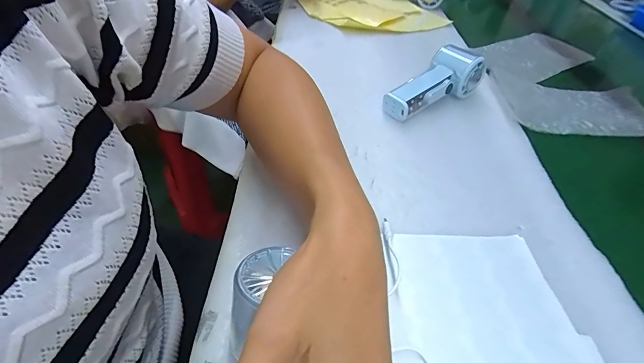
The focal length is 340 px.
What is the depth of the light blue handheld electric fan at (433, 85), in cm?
46.0
